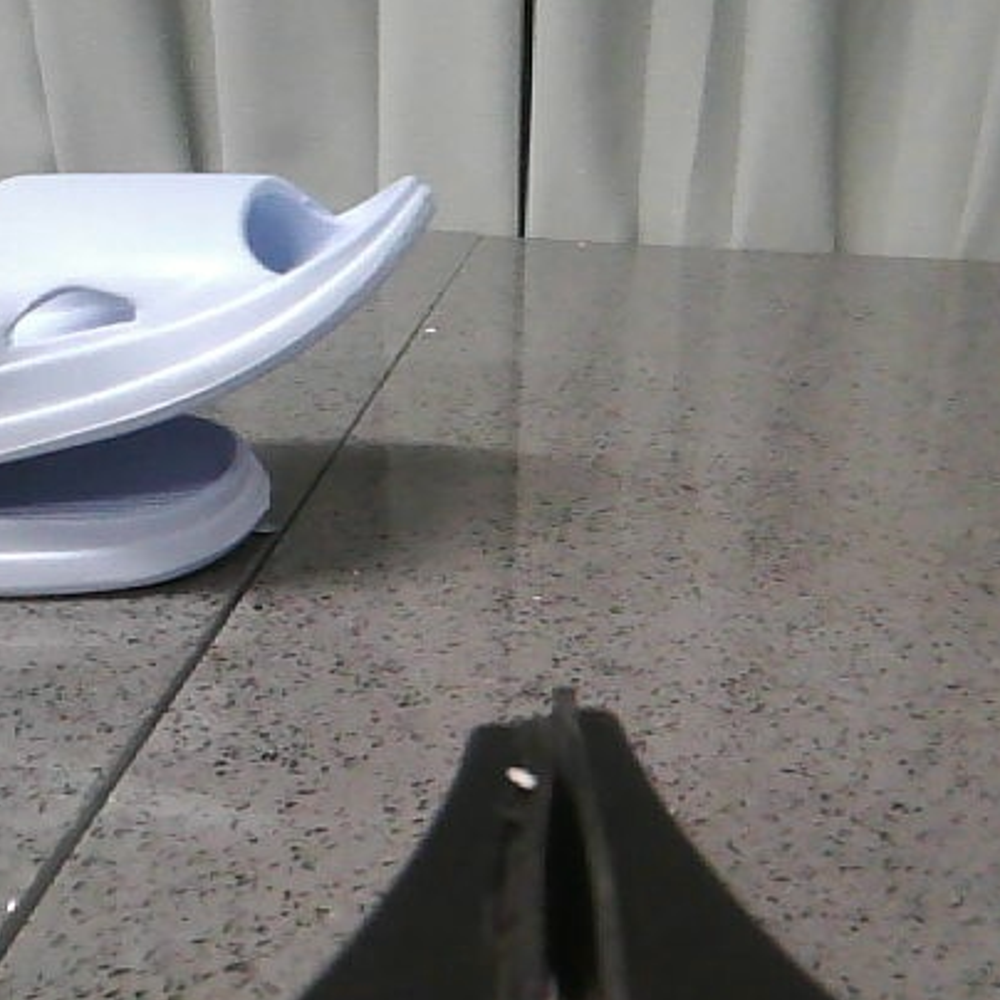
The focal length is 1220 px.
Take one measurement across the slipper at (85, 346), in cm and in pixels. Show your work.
Physical size ≈ 11.8 cm
Edges: (85, 176), (85, 590)
Size in the image = 590 − 176 = 414 px
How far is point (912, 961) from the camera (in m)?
0.223
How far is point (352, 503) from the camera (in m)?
0.395
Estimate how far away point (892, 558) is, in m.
0.368
